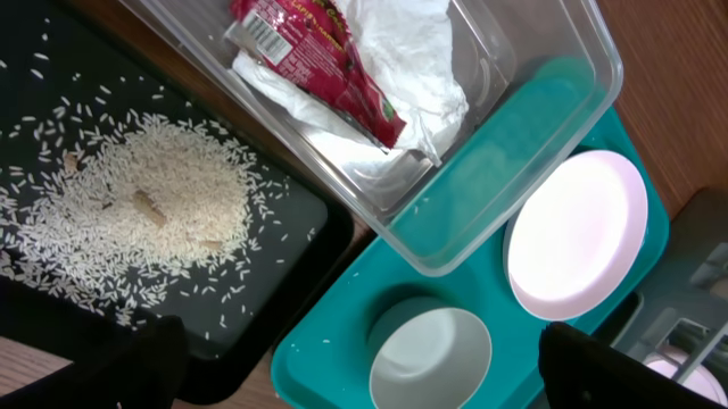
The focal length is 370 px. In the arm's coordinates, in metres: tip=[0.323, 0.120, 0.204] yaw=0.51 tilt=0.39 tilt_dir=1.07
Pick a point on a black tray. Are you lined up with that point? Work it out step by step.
Black tray: at (43, 322)
Where the gripper would land: (274, 185)
Offset right in the picture ≈ -0.163 m
Offset up in the picture ≈ -0.087 m
Picture right, in the arm's axes = (cos(yaw), sin(yaw)) = (cos(0.51), sin(0.51)) = (0.873, 0.488)
Picture up, in the arm's axes = (-sin(yaw), cos(yaw)) = (-0.488, 0.873)
Move = offset right × picture right + offset up × picture up = -0.163 × (0.873, 0.488) + (-0.087) × (-0.488, 0.873) = (-0.100, -0.155) m
Goal = tip + move = (0.323, 0.120) + (-0.100, -0.155) = (0.223, -0.035) m
Distance to move = √((-0.100)² + (-0.155)²) = 0.184 m
Lined up (within 0.02 m)? 0.184 ≥ 0.02, so no
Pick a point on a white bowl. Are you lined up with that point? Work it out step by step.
White bowl: at (575, 232)
Where the gripper would land: (274, 185)
Offset right in the picture ≈ 0.310 m
Offset up in the picture ≈ -0.068 m
Picture right, in the arm's axes = (cos(yaw), sin(yaw)) = (cos(0.51), sin(0.51)) = (0.873, 0.488)
Picture up, in the arm's axes = (-sin(yaw), cos(yaw)) = (-0.488, 0.873)
Move = offset right × picture right + offset up × picture up = 0.310 × (0.873, 0.488) + (-0.068) × (-0.488, 0.873) = (0.304, 0.092) m
Goal = tip + move = (0.323, 0.120) + (0.304, 0.092) = (0.627, 0.212) m
Distance to move = √(0.304² + 0.092²) = 0.318 m
Lined up (within 0.02 m)? 0.318 ≥ 0.02, so no
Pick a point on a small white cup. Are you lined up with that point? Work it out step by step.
Small white cup: at (430, 345)
Where the gripper would land: (274, 185)
Offset right in the picture ≈ 0.142 m
Offset up in the picture ≈ -0.171 m
Picture right, in the arm's axes = (cos(yaw), sin(yaw)) = (cos(0.51), sin(0.51)) = (0.873, 0.488)
Picture up, in the arm's axes = (-sin(yaw), cos(yaw)) = (-0.488, 0.873)
Move = offset right × picture right + offset up × picture up = 0.142 × (0.873, 0.488) + (-0.171) × (-0.488, 0.873) = (0.207, -0.080) m
Goal = tip + move = (0.323, 0.120) + (0.207, -0.080) = (0.530, 0.040) m
Distance to move = √(0.207² + (-0.080)²) = 0.222 m
Lined up (within 0.02 m)? 0.222 ≥ 0.02, so no
